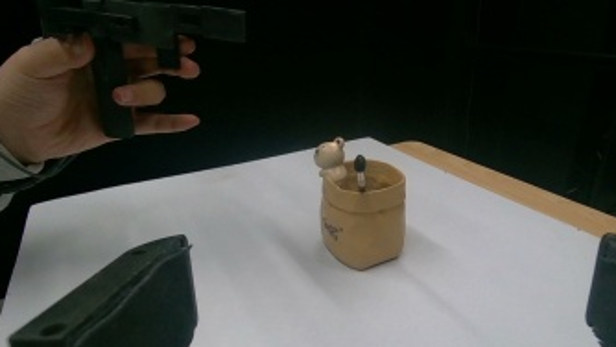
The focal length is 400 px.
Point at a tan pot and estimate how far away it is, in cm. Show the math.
Location: (364, 216)
Edge pixels: (321, 215), (404, 215)
Apparent size = 404 - 321 = 83 px
Physical size ≈ 7.3 cm
Distance from the camera = focal length · physical size / apparent size = 400 · 7.3 / 83 = 35.2 cm
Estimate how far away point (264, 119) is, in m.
1.124
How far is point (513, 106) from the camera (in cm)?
139.8
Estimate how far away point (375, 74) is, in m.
1.284
